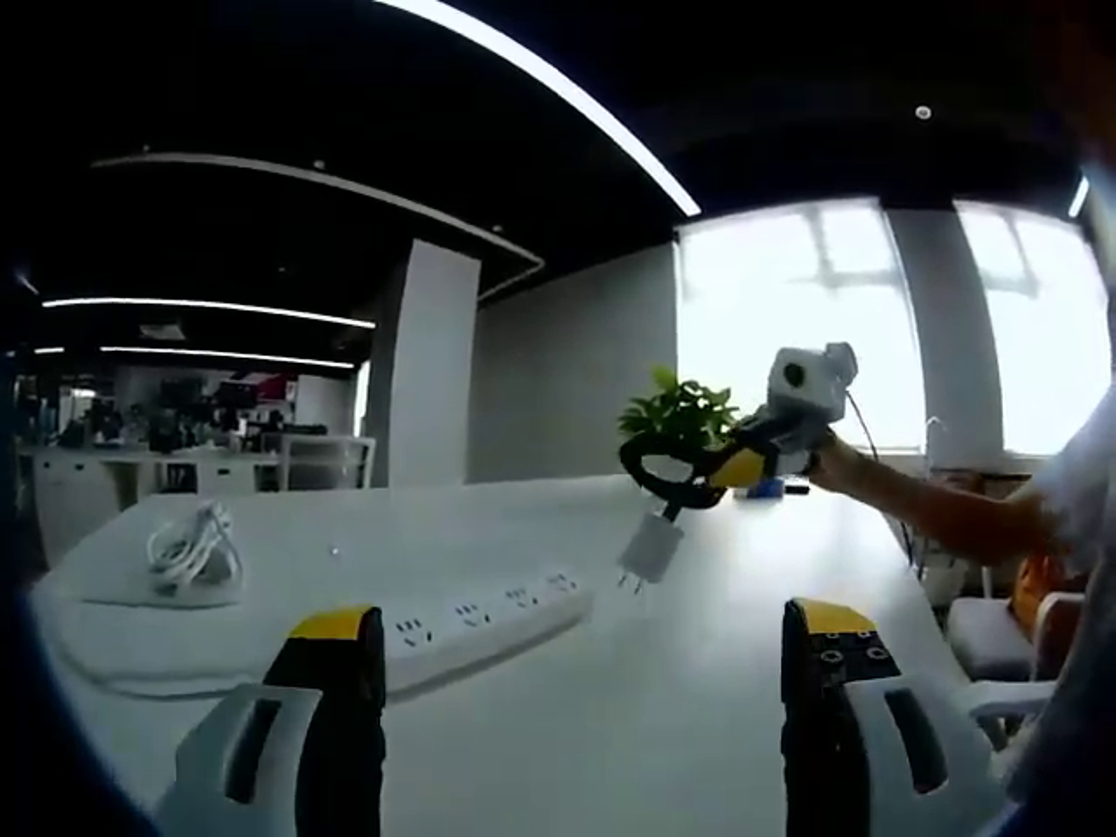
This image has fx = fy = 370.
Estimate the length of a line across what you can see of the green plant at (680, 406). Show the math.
Physical span: about 31.3 cm
Endpoints: (632, 400), (734, 413)
Apparent span = sqrt((734 - 632)^2 + (413 - 400)^2) = 103 px
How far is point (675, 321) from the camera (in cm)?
253.2
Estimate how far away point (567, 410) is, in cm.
311.7
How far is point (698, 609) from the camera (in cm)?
28.9
